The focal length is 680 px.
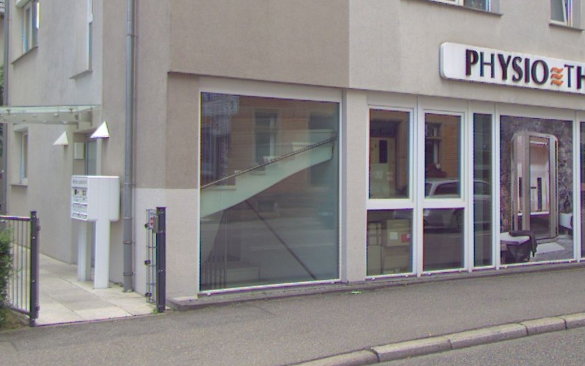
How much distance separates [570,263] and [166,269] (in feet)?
21.6

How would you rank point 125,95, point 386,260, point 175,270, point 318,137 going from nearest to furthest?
point 175,270 < point 125,95 < point 318,137 < point 386,260

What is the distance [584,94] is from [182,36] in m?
7.58

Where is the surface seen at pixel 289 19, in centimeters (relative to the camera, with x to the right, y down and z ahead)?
(-5, -200, 861)

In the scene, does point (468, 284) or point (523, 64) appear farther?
point (523, 64)

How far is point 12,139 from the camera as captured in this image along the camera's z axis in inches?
605

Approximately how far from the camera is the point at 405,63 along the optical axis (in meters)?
9.73

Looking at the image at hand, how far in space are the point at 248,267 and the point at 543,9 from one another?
20.8 ft

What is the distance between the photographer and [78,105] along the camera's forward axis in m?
10.3

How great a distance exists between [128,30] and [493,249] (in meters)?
6.47

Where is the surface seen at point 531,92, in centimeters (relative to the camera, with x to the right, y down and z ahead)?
(388, -141, 1124)

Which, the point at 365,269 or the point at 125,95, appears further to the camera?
the point at 365,269

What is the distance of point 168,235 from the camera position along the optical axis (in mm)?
7829

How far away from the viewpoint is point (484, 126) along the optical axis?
11.0 m

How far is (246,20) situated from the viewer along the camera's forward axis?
27.1ft

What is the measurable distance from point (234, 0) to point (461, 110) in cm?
426

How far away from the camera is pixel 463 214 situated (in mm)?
10614

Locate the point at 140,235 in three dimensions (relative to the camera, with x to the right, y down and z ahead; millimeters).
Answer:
(-1851, 618, 8274)

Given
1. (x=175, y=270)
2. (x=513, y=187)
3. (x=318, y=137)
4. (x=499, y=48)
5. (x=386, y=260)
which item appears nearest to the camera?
(x=175, y=270)

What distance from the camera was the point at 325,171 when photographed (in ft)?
31.6

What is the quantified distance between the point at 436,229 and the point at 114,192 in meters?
7.67

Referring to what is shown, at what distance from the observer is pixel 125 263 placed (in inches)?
338
